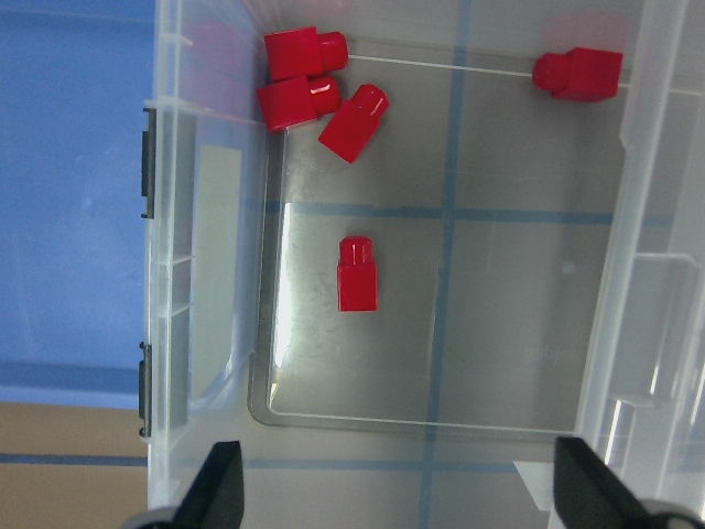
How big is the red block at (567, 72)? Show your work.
Physical span ≈ 6.1 cm
Edges: (533, 68), (618, 79)
Span in pixels = √((618 − 533)² + (79 − 68)²) = 86 px
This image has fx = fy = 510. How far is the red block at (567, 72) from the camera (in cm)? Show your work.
Depth = focal length × physical span / span in pixels = 510 × 6.1 / 86 = 36.2 cm
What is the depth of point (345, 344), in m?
0.446
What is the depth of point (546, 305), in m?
0.444
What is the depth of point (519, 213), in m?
0.428
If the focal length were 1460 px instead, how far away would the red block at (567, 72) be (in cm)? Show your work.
Depth = focal length × physical span / span in pixels = 1460 × 6.1 / 86 = 103.6 cm
